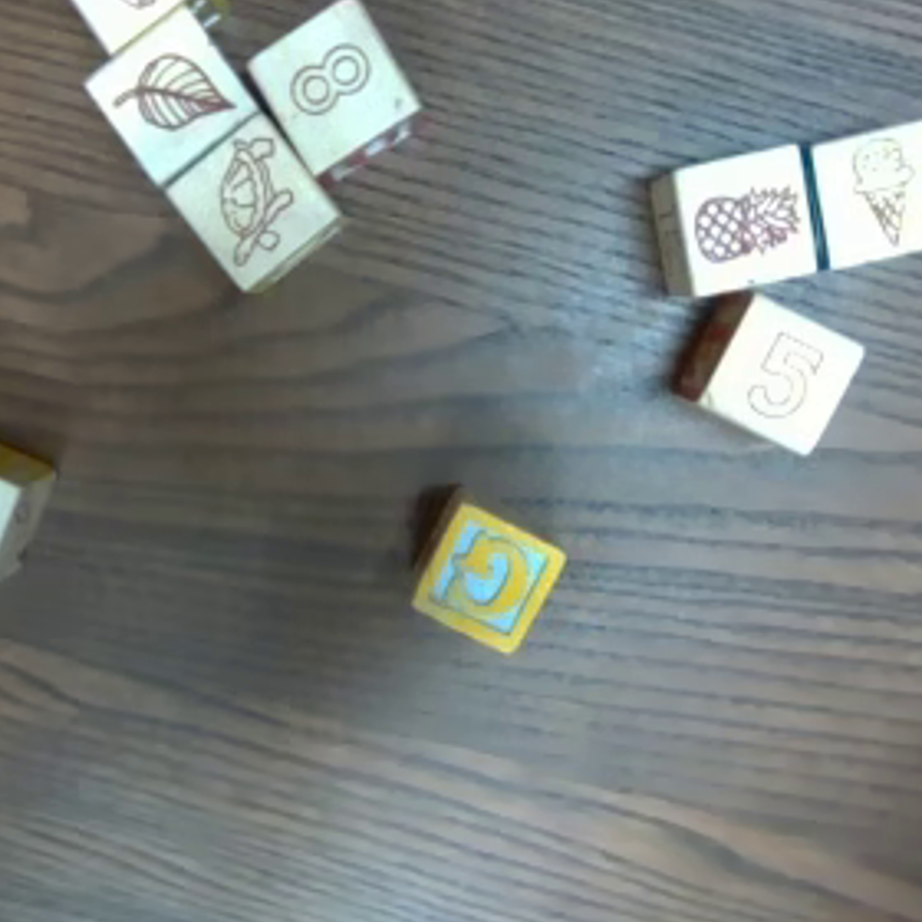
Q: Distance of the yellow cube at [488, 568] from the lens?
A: About 0.265 m.
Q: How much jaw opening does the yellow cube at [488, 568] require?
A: Best guess: 0.030 m.
